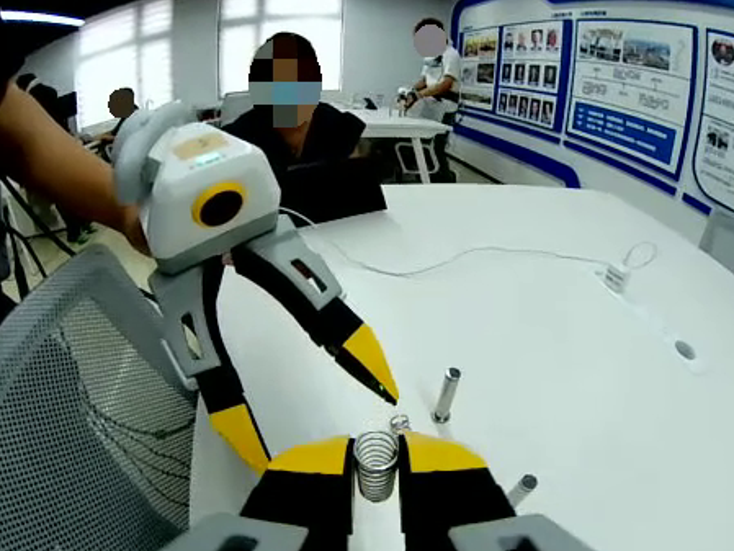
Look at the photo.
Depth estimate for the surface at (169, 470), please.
Roughly 24.5 cm from the viewpoint.

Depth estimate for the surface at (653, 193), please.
Roughly 167.3 cm from the viewpoint.

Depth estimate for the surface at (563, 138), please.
Roughly 246.7 cm from the viewpoint.

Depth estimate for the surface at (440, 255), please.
Roughly 52.9 cm from the viewpoint.

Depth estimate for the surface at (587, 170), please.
Roughly 227.2 cm from the viewpoint.

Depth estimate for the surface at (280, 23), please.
Roughly 349.6 cm from the viewpoint.

